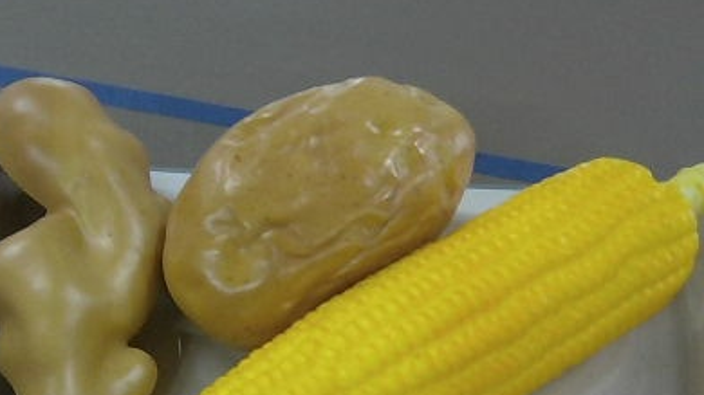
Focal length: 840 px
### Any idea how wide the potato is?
52 mm

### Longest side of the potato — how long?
86 mm

